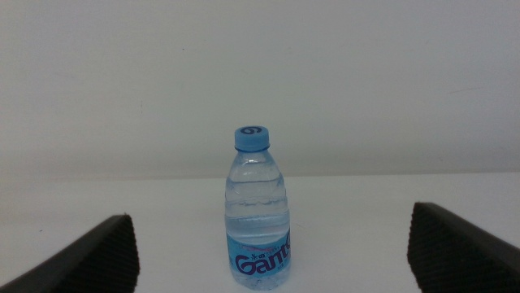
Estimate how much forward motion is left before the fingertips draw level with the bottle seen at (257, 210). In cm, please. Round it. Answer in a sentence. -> The axial distance from the jaws to the bottle seen at (257, 210) is 19 cm.
